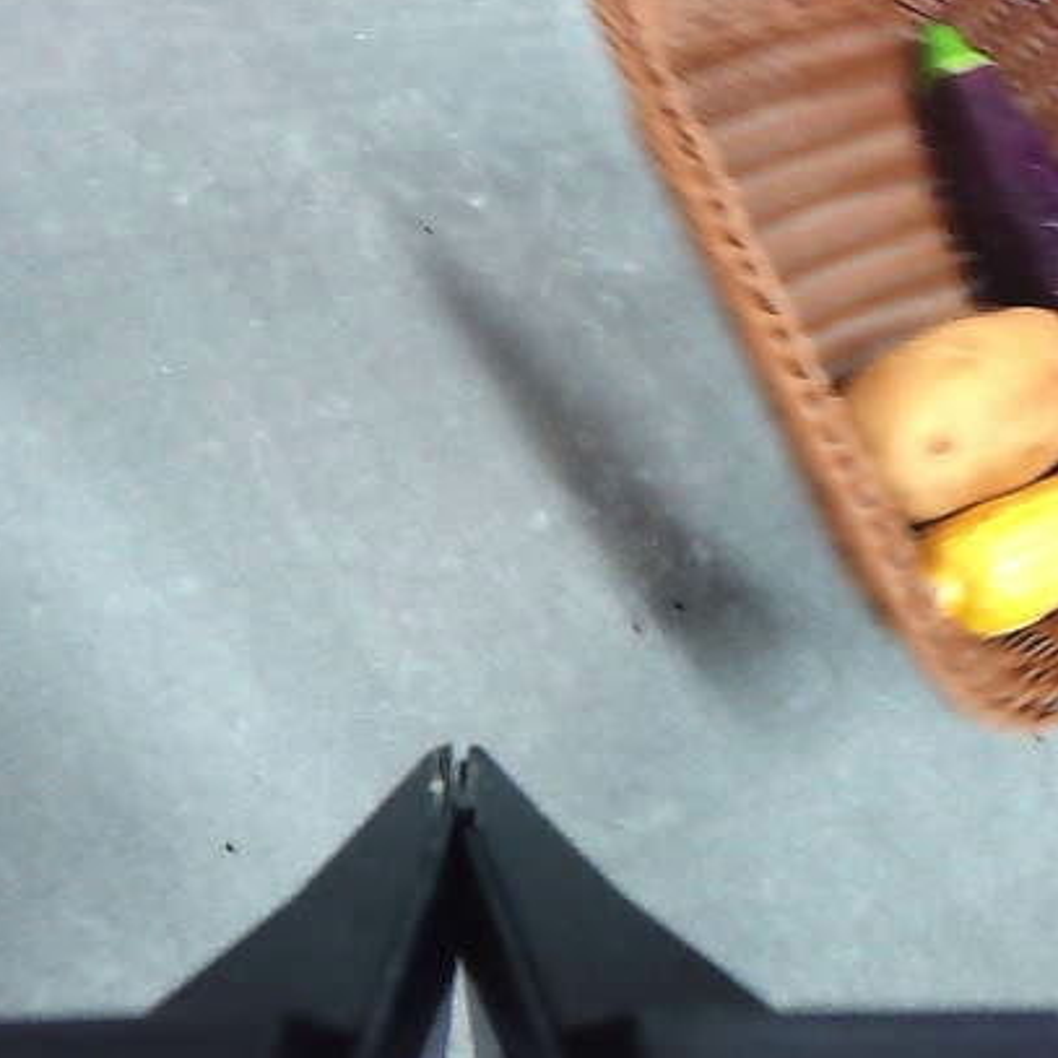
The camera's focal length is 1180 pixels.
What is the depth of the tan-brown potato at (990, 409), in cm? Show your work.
True size ≈ 5.7 cm
Opposite edges: (947, 322), (1026, 480)
Size in pixels = √((1026 − 947)² + (480 − 322)²) = 177 px
Distance = focal length × true size / size in pixels = 1180 × 5.7 / 177 = 38.0 cm
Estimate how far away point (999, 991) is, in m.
0.439
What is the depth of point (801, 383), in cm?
35.1
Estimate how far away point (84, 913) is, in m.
0.377
